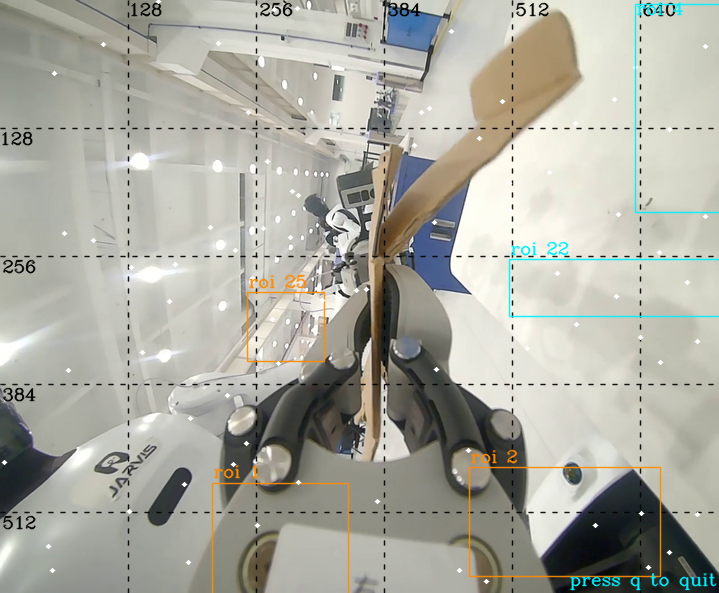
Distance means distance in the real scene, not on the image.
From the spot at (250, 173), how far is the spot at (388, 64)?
approximately 11.3 feet
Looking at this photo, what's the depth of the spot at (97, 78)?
approximately 8.5 feet
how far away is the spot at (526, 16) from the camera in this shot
approximately 1.7 feet
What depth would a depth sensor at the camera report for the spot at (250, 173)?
approximately 18.8 feet
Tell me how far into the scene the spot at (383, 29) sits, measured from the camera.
approximately 14.8 feet
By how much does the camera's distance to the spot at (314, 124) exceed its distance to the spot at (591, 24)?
approximately 21.9 feet
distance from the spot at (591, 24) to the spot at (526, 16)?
approximately 0.9 feet
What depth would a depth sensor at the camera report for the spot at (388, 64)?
approximately 15.5 feet
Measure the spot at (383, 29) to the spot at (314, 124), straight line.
approximately 9.8 feet
